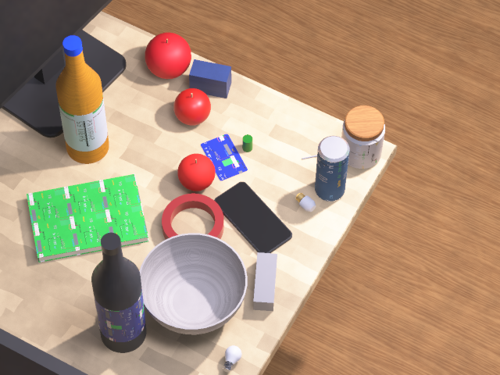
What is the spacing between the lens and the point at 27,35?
261.8 cm

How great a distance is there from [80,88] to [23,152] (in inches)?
9.55

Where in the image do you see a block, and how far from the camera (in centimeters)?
(210, 78), 274.5 centimeters

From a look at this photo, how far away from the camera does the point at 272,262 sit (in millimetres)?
2573

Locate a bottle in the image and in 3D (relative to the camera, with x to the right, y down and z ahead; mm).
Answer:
(118, 298), at (-202, 170, 2356)

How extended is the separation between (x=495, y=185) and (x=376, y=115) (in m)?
0.979

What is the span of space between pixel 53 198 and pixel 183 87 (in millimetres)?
330

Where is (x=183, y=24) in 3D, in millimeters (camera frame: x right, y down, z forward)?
(-163, -401, 3792)

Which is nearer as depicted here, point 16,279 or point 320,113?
point 16,279

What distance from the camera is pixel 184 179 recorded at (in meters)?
2.642

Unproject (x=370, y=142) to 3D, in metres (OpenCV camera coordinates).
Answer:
(0.207, -0.077, 2.636)

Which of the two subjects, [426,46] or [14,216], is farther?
[426,46]

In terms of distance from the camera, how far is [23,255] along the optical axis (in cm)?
261.0

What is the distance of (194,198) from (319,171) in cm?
22.3

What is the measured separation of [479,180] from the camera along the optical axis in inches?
140.08

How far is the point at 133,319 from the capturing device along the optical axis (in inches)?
95.79

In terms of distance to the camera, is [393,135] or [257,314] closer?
[257,314]

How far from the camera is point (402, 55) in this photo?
374.6cm

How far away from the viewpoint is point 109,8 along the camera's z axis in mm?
3818
